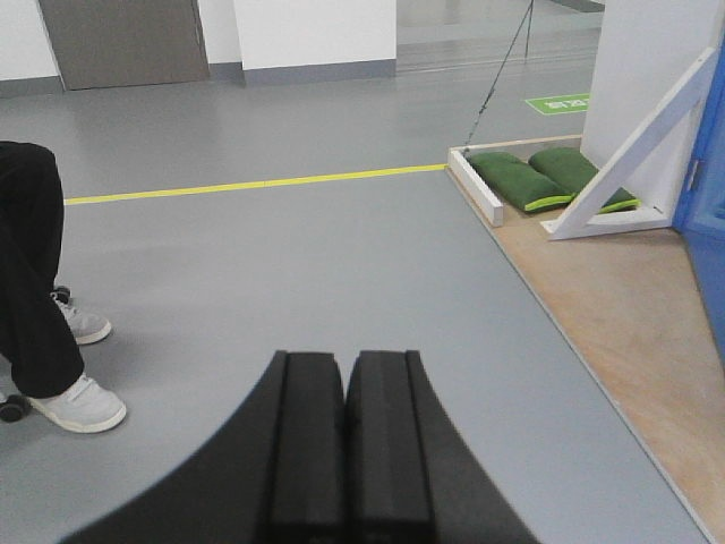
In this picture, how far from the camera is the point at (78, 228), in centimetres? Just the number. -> 208.4
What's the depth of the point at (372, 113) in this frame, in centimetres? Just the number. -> 299.8
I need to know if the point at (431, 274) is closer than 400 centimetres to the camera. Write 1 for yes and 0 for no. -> 1
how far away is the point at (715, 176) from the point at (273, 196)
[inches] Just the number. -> 58.6
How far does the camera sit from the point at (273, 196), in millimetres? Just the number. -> 2218
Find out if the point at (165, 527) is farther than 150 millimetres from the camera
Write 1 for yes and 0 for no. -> 0
